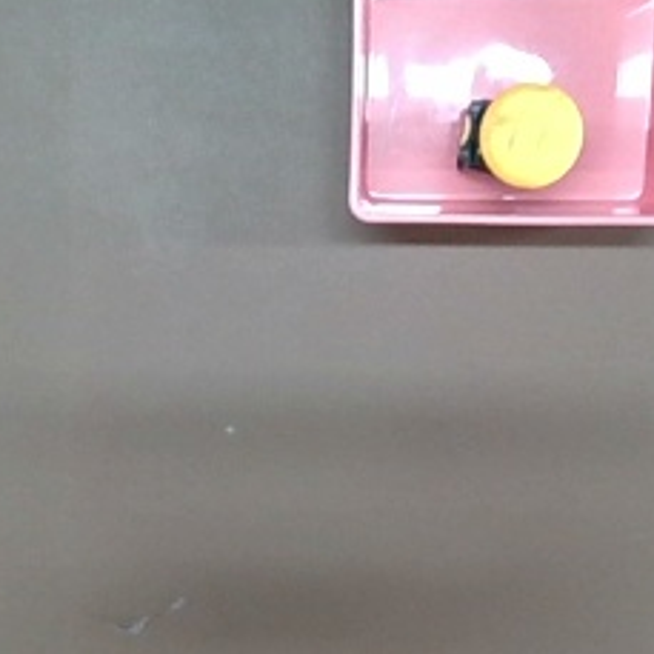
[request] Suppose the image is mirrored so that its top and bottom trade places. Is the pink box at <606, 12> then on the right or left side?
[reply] right
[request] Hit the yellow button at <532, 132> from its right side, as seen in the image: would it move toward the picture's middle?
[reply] yes
